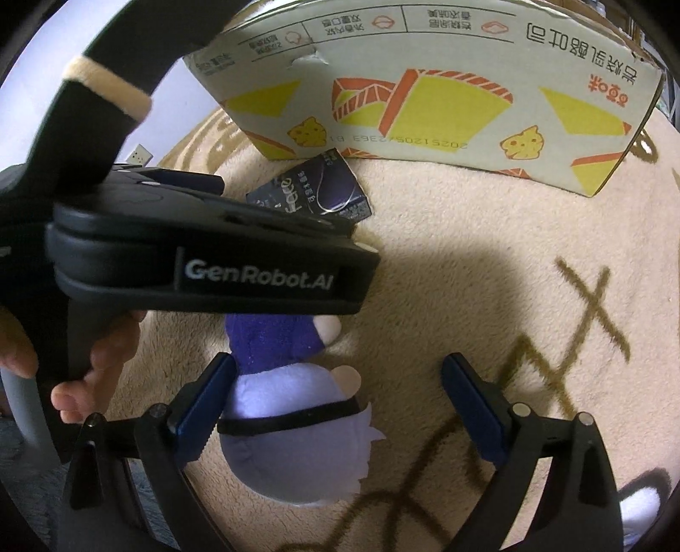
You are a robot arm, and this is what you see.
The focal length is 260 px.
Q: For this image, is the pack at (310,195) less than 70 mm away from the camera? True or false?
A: False.
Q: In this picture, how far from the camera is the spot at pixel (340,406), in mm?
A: Its depth is about 88 mm.
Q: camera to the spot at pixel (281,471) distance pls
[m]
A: Depth: 0.07 m.
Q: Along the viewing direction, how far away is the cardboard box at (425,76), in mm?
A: Somewhere near 86 mm.
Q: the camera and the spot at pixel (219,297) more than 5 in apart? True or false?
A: False.
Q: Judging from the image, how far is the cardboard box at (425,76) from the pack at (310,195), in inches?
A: The distance is about 3 in.
